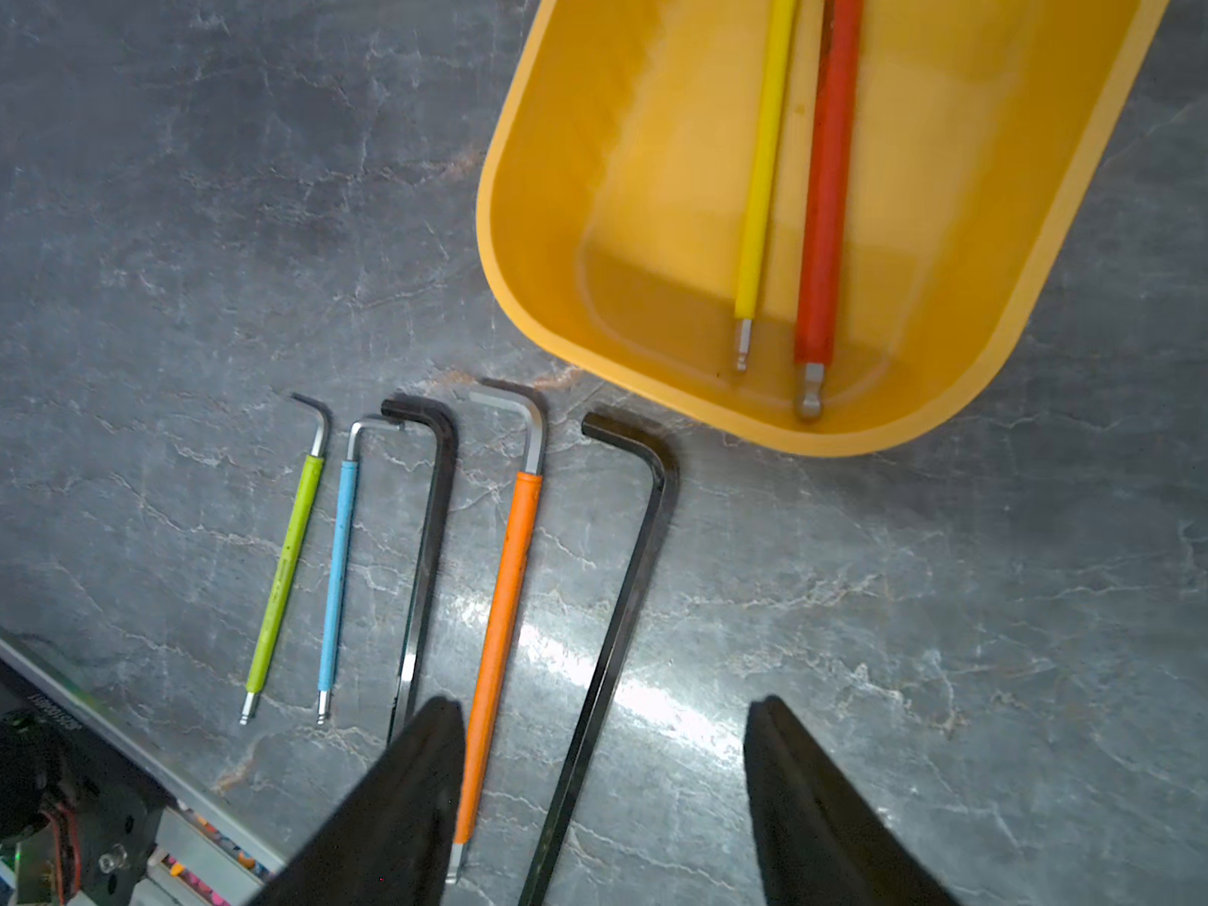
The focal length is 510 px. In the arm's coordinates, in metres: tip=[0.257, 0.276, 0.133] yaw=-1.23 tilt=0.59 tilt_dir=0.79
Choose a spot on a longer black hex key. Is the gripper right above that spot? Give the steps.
Longer black hex key: at (620, 612)
Going straight down, the gripper lands at: (677, 593)
Error right in the image ≈ -0.024 m
Error up in the image ≈ -0.007 m
Image right, in the arm's axes = (cos(yaw), sin(yaw)) = (cos(-1.23), sin(-1.23)) = (0.334, -0.942)
Image up, in the arm's axes = (-sin(yaw), cos(yaw)) = (0.942, 0.334)
Move = error right × image right + error up × image up = -0.024 × (0.334, -0.942) + (-0.007) × (0.942, 0.334) = (-0.015, 0.020) m
New position = tip + move = (0.257, 0.276) + (-0.015, 0.020) = (0.242, 0.296) m
Distance to move = √((-0.015)² + 0.020²) = 0.025 m
Lined up (within 0.02 m)? 0.025 ≥ 0.02, so no
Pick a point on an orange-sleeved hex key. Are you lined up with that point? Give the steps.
Orange-sleeved hex key: at (505, 612)
Going straight down, the gripper lands at: (677, 593)
Error right in the image ≈ -0.075 m
Error up in the image ≈ -0.011 m
Image right, in the arm's axes = (cos(yaw), sin(yaw)) = (cos(-1.23), sin(-1.23)) = (0.334, -0.942)
Image up, in the arm's axes = (-sin(yaw), cos(yaw)) = (0.942, 0.334)
Move = error right × image right + error up × image up = -0.075 × (0.334, -0.942) + (-0.011) × (0.942, 0.334) = (-0.035, 0.067) m
New position = tip + move = (0.257, 0.276) + (-0.035, 0.067) = (0.222, 0.343) m
Distance to move = √((-0.035)² + 0.067²) = 0.076 m
Lined up (within 0.02 m)? 0.076 ≥ 0.02, so no
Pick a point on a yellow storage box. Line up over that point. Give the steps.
Yellow storage box: at (537, 235)
Going straight down, the gripper lands at: (677, 593)
Error right in the image ≈ -0.049 m
Error up in the image ≈ 0.131 m
Image right, in the arm's axes = (cos(yaw), sin(yaw)) = (cos(-1.23), sin(-1.23)) = (0.334, -0.942)
Image up, in the arm's axes = (-sin(yaw), cos(yaw)) = (0.942, 0.334)
Move = error right × image right + error up × image up = -0.049 × (0.334, -0.942) + 0.131 × (0.942, 0.334) = (0.107, 0.090) m
New position = tip + move = (0.257, 0.276) + (0.107, 0.090) = (0.364, 0.366) m
Distance to move = √(0.107² + 0.090²) = 0.140 m
Lined up to begin with (within 0.02 m)? 0.140 ≥ 0.02, so no
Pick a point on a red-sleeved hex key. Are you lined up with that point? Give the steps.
Red-sleeved hex key: at (824, 235)
Going straight down, the gripper lands at: (677, 593)
Error right in the image ≈ 0.056 m
Error up in the image ≈ 0.131 m
Image right, in the arm's axes = (cos(yaw), sin(yaw)) = (cos(-1.23), sin(-1.23)) = (0.334, -0.942)
Image up, in the arm's axes = (-sin(yaw), cos(yaw)) = (0.942, 0.334)
Move = error right × image right + error up × image up = 0.056 × (0.334, -0.942) + 0.131 × (0.942, 0.334) = (0.142, -0.009) m
New position = tip + move = (0.257, 0.276) + (0.142, -0.009) = (0.399, 0.267) m
Distance to move = √(0.142² + (-0.009)²) = 0.142 m
Lined up (within 0.02 m)? 0.142 ≥ 0.02, so no
